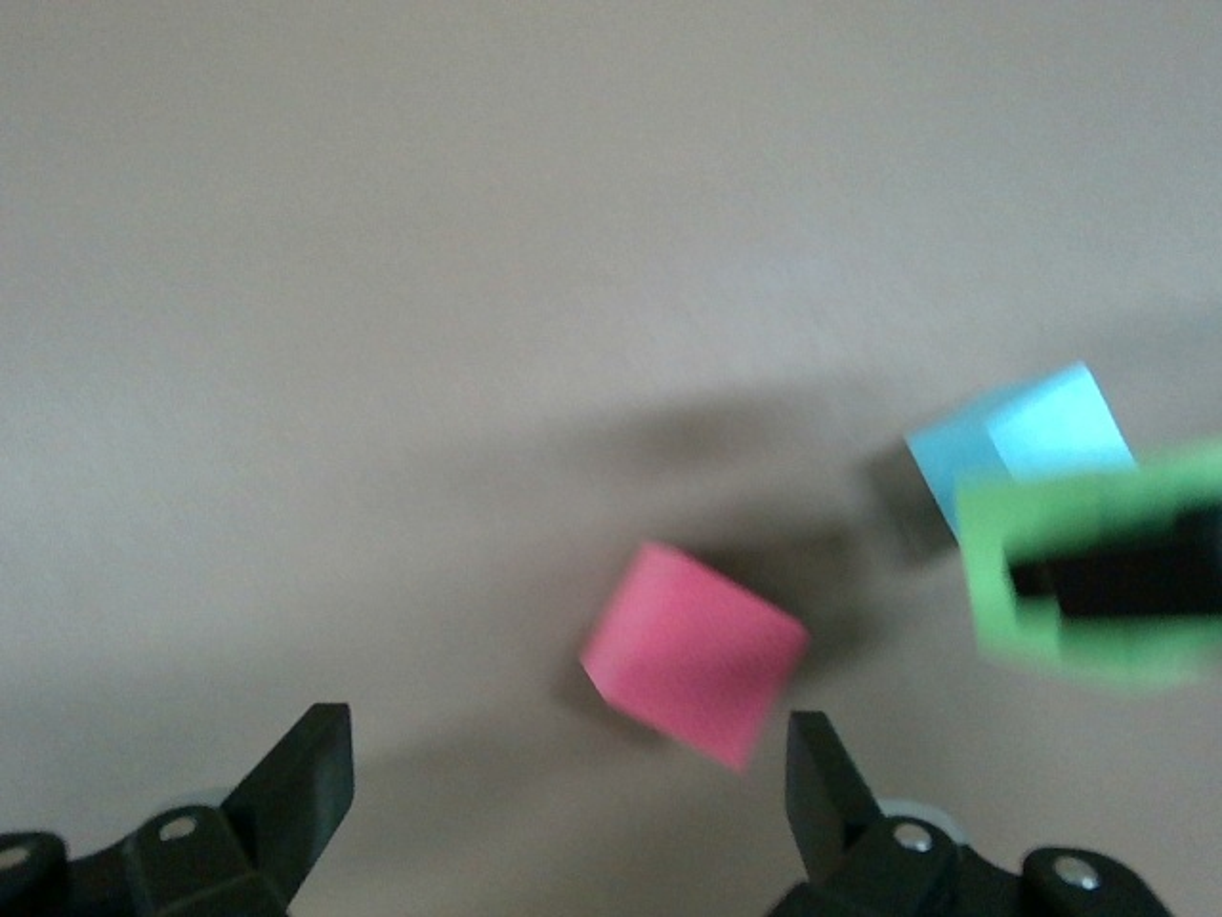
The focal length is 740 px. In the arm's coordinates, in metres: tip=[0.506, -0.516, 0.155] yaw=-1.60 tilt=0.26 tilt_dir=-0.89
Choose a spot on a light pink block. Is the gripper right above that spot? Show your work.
Light pink block: pixel (690, 654)
Where the gripper would land: (522, 640)
Gap right in the image ≈ 0.059 m
Gap up in the image ≈ 0.000 m
Image right, in the arm's axes = (cos(yaw), sin(yaw)) = (cos(-1.60), sin(-1.60)) = (-0.029, -1.000)
Image up, in the arm's axes = (-sin(yaw), cos(yaw)) = (1.000, -0.029)
Move = gap right × image right + gap up × image up = 0.059 × (-0.029, -1.000) + 0.000 × (1.000, -0.029) = (-0.002, -0.059) m
New position = tip + move = (0.506, -0.516) + (-0.002, -0.059) = (0.504, -0.575) m
Distance to move = √((-0.002)² + (-0.059)²) = 0.059 m
Lined up (within 0.02 m)? 0.059 ≥ 0.02, so no
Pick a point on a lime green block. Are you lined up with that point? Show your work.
Lime green block: pixel (1012, 520)
Where the gripper would land: (522, 640)
Gap right in the image ≈ 0.149 m
Gap up in the image ≈ 0.048 m
Image right, in the arm's axes = (cos(yaw), sin(yaw)) = (cos(-1.60), sin(-1.60)) = (-0.029, -1.000)
Image up, in the arm's axes = (-sin(yaw), cos(yaw)) = (1.000, -0.029)
Move = gap right × image right + gap up × image up = 0.149 × (-0.029, -1.000) + 0.048 × (1.000, -0.029) = (0.044, -0.150) m
New position = tip + move = (0.506, -0.516) + (0.044, -0.150) = (0.550, -0.666) m
Distance to move = √(0.044² + (-0.150)²) = 0.156 m
Lined up (within 0.02 m)? 0.156 ≥ 0.02, so no
